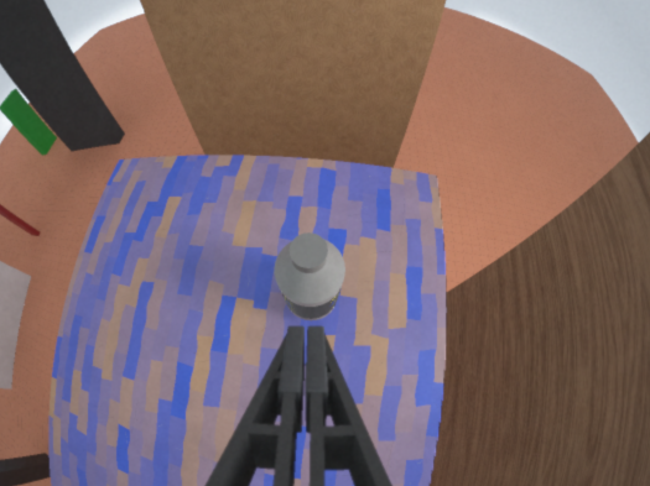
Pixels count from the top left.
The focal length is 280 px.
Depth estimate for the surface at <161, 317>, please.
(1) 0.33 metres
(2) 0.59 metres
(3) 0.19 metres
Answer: 1
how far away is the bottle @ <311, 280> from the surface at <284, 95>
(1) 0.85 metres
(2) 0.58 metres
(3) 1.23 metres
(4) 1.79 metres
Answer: 2
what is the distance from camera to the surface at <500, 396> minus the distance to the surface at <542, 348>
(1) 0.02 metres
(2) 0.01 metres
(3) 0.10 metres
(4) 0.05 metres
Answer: 3
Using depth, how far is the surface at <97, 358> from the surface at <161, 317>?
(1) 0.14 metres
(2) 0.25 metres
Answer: 1
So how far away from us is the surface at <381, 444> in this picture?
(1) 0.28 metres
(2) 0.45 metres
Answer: 1
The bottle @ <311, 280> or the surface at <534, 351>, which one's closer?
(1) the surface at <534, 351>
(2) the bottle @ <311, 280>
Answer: 2
